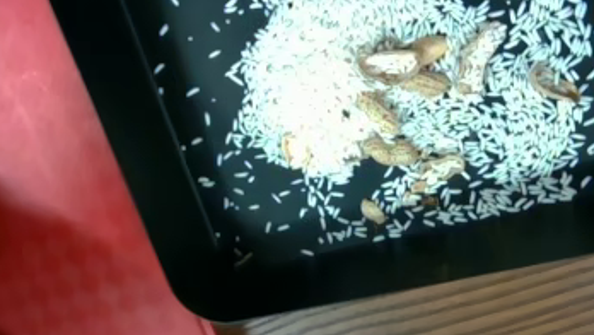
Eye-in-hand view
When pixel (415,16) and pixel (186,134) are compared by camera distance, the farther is pixel (186,134).
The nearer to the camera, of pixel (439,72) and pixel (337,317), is pixel (439,72).
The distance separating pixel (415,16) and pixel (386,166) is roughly 6.9 centimeters.
